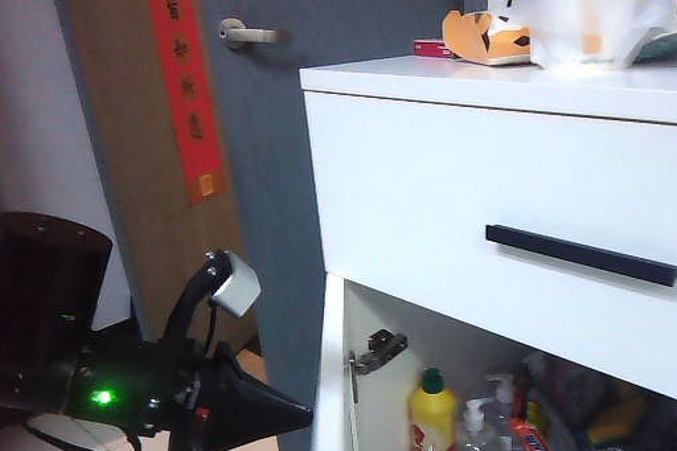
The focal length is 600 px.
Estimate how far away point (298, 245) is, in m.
1.325
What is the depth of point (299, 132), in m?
1.189
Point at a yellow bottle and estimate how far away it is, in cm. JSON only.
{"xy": [433, 445], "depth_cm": 80.4}
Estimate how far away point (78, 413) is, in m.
0.351
